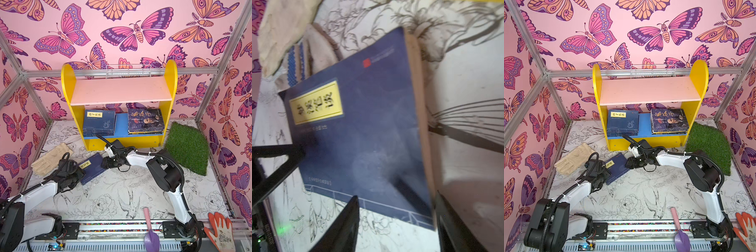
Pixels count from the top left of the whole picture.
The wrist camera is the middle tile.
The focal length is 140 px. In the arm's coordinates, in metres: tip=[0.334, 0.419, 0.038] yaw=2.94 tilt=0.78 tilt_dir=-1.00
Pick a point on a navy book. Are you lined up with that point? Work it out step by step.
Navy book: pixel (364, 131)
Where the gripper would land, going straight down: (405, 195)
Offset right in the picture ~ -0.038 m
Offset up in the picture ~ 0.045 m
Picture right, in the arm's axes = (cos(yaw), sin(yaw)) = (cos(2.94), sin(2.94)) = (-0.980, 0.200)
Picture up, in the arm's axes = (-sin(yaw), cos(yaw)) = (-0.200, -0.980)
Move = offset right * picture right + offset up * picture up = -0.038 * (-0.980, 0.200) + 0.045 * (-0.200, -0.980) = (0.028, -0.052) m
Goal = tip + move = (0.334, 0.419) + (0.028, -0.052) = (0.362, 0.367) m
Length of the move = sqrt(0.028**2 + (-0.052)**2) = 0.059 m
Lined up (within 0.02 m)? 0.059 >= 0.02, so no
